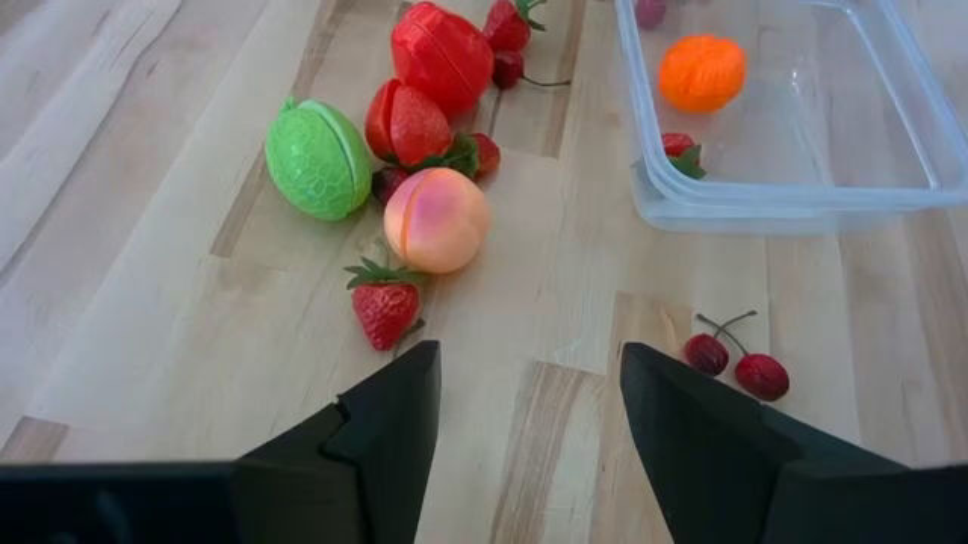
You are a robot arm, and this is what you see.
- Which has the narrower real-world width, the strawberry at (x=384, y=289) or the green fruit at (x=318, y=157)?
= strawberry
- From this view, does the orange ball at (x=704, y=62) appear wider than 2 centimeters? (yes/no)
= yes
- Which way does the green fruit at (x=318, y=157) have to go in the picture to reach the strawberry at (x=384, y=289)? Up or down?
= down
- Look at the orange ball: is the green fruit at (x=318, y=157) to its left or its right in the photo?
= left
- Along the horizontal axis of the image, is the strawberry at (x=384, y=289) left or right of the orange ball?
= left
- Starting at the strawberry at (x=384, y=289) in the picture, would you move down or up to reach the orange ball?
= up
